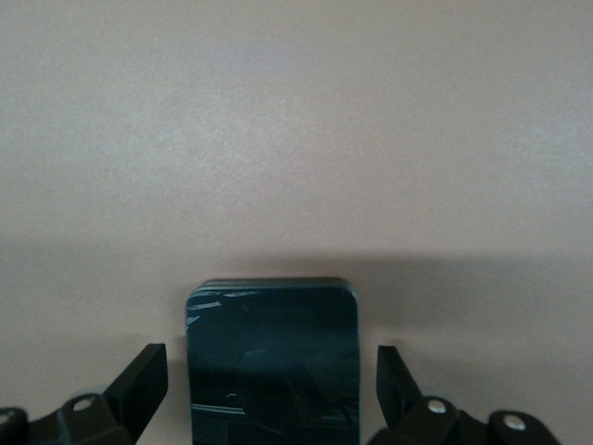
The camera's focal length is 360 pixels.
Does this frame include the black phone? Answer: Yes.
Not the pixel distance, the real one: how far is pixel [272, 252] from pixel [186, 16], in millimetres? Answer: Roughly 114 mm.
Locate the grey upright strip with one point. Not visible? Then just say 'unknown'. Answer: unknown
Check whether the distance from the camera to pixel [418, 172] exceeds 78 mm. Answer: Yes.
